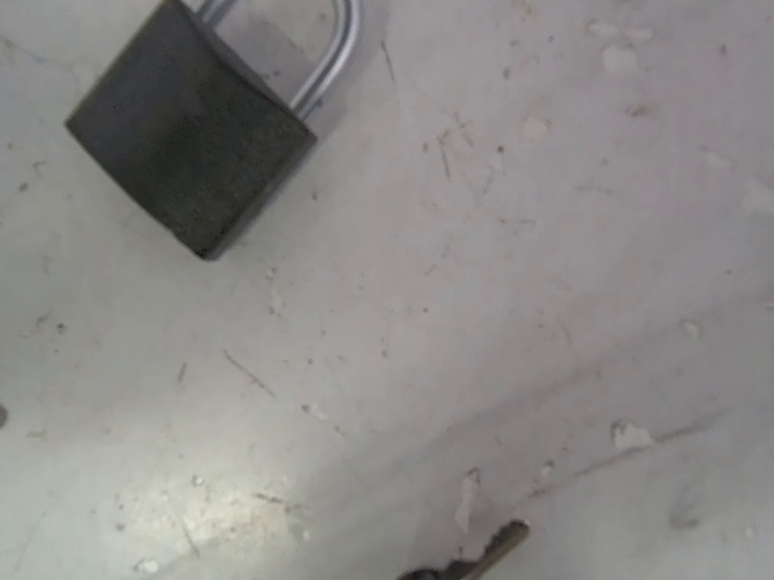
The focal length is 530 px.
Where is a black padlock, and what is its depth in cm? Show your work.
Position in the image: (181, 120)
Edges: (154, 12), (312, 143)
Size in pixels = sqrt((312 - 154)^2 + (143 - 12)^2) = 205 px
Physical size: about 3.2 cm
Depth = focal length * physical size / size in pixels = 530 * 3.2 / 205 = 8.3 cm
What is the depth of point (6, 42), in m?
0.100
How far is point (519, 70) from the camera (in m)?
0.096
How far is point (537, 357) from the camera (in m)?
0.100
